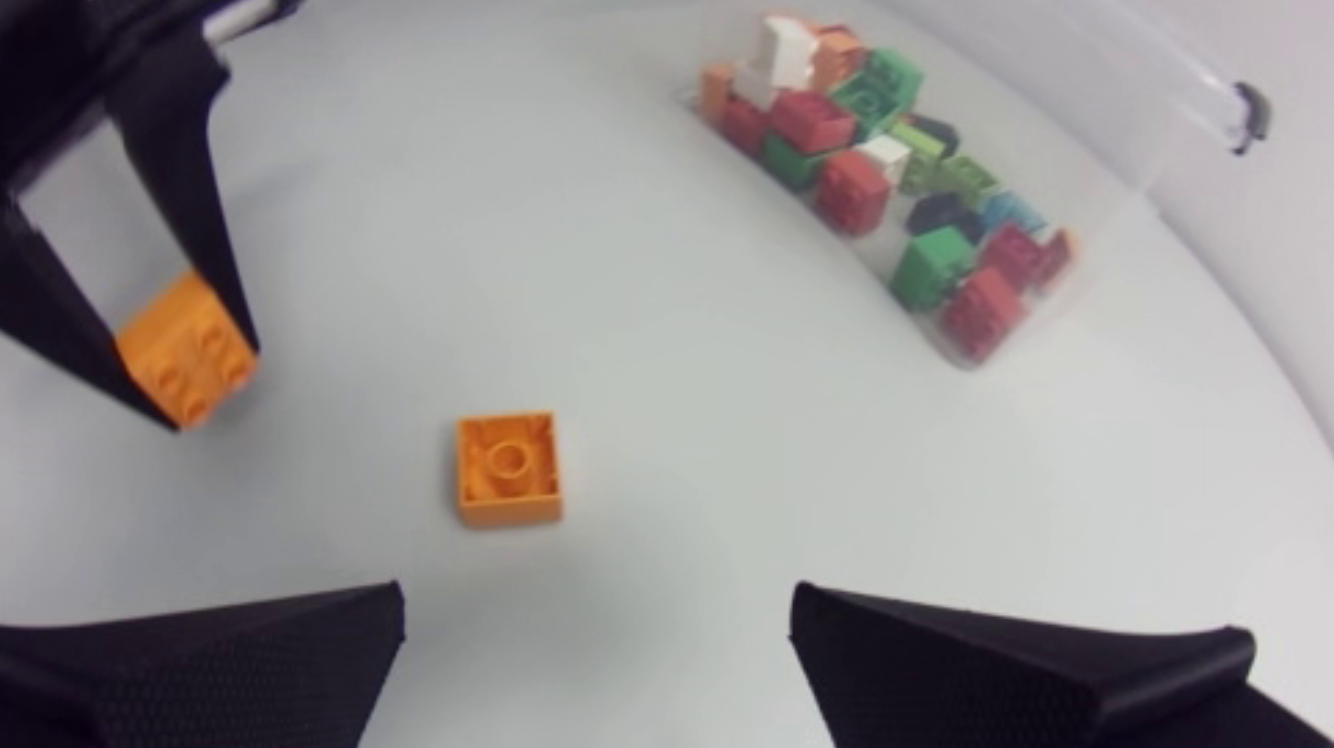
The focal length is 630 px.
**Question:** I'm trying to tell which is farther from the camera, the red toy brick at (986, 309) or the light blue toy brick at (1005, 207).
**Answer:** It's the red toy brick.

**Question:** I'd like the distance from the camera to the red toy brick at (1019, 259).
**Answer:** The camera is 0.196 metres from the red toy brick at (1019, 259).

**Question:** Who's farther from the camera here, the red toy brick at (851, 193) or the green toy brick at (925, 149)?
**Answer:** Farther: the red toy brick

